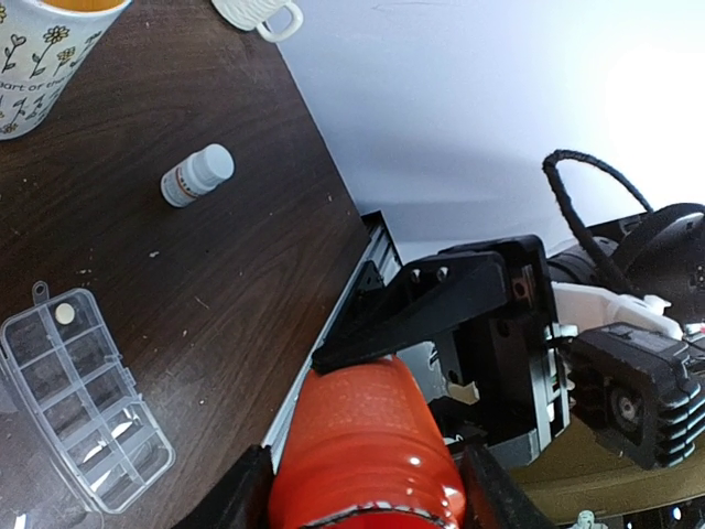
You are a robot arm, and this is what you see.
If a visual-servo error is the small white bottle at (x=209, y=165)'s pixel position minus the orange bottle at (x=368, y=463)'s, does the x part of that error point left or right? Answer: Left.
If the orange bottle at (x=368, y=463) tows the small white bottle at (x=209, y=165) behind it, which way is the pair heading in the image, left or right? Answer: Right.
